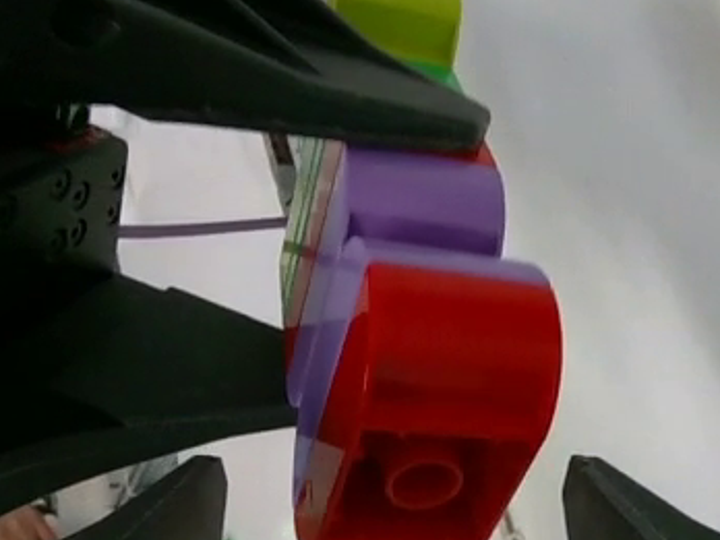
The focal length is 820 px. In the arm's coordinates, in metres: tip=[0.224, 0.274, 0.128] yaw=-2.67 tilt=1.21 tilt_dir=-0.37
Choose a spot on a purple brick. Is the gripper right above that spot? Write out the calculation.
Purple brick: pixel (396, 197)
Going straight down, the gripper lands at: (393, 475)
Offset right in the image ≈ -0.002 m
Offset up in the image ≈ 0.051 m
Image right, in the arm's axes = (cos(yaw), sin(yaw)) = (cos(-2.67), sin(-2.67)) = (-0.891, -0.454)
Image up, in the arm's axes = (-sin(yaw), cos(yaw)) = (0.454, -0.891)
Move = offset right * image right + offset up * image up = -0.002 * (-0.891, -0.454) + 0.051 * (0.454, -0.891) = (0.025, -0.045) m
New position = tip + move = (0.224, 0.274) + (0.025, -0.045) = (0.249, 0.229) m
Length of the move = sqrt(0.025^2 + (-0.045)^2) = 0.051 m
Lined up (within 0.02 m)? 0.051 >= 0.02, so no
